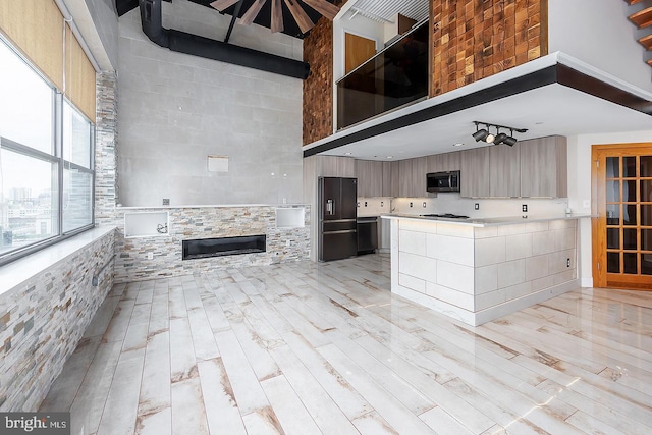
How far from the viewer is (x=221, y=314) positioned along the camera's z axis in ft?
12.2

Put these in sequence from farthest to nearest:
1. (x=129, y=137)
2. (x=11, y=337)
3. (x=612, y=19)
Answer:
(x=129, y=137)
(x=612, y=19)
(x=11, y=337)

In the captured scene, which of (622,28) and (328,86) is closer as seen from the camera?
(622,28)

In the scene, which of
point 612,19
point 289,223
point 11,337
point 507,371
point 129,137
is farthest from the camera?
point 289,223

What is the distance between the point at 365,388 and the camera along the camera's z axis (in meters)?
2.22

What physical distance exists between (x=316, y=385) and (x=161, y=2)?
6398mm

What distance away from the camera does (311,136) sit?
22.0 feet

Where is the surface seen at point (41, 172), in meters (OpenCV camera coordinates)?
(-2.58, -0.41, 2.77)

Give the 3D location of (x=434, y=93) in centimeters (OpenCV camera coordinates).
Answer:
(125, -143, 353)

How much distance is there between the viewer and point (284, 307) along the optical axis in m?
3.95

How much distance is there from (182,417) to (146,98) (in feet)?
18.2

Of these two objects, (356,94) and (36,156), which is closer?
(36,156)

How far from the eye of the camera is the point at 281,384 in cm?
228

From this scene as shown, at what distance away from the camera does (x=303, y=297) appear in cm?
432

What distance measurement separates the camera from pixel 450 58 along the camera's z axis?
3.36 metres

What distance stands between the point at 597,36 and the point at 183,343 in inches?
191

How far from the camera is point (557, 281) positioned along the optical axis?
4355mm

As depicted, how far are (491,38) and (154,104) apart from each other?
550cm

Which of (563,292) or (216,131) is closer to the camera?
(563,292)

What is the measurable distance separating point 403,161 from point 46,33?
6.62 metres

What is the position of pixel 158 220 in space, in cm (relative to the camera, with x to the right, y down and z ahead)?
(-311, 6, 568)

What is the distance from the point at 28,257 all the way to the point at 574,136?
6830 millimetres

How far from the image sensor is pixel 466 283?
344 cm
